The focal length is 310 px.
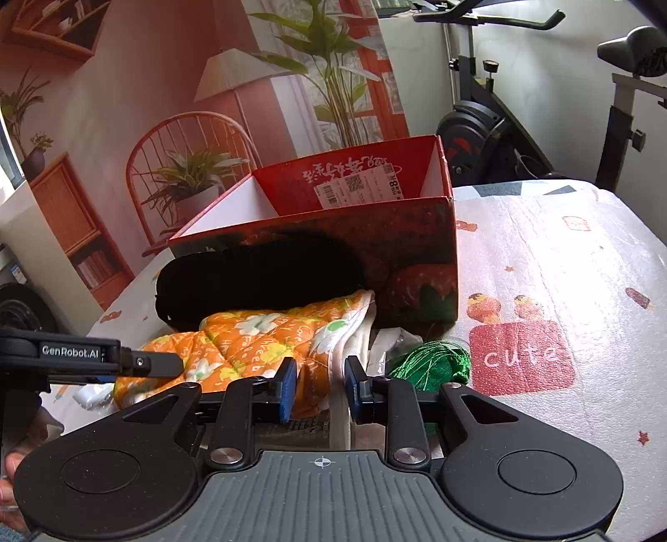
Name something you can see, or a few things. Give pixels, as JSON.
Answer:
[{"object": "mitt", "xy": [249, 333]}]

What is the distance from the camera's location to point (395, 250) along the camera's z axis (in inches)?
9.86

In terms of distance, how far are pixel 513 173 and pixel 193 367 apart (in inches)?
42.67

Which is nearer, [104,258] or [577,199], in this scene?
[577,199]

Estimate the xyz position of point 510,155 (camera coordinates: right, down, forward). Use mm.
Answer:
(637, -454, 819)

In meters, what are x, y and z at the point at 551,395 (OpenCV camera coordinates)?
(0.184, 0.082, 0.186)

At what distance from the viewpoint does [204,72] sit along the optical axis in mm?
680

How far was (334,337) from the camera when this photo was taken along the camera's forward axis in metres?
0.157

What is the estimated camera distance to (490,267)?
327mm

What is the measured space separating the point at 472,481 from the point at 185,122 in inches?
38.25

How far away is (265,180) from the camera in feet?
1.633

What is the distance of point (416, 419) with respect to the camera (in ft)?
0.233

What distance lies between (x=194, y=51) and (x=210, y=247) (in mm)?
751

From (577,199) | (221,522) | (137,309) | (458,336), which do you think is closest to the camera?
(221,522)

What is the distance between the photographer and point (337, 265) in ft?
0.867

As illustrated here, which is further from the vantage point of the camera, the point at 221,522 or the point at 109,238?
the point at 109,238

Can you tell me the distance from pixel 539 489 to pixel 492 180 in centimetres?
117.3

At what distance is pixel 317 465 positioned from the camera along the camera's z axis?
0.055 metres
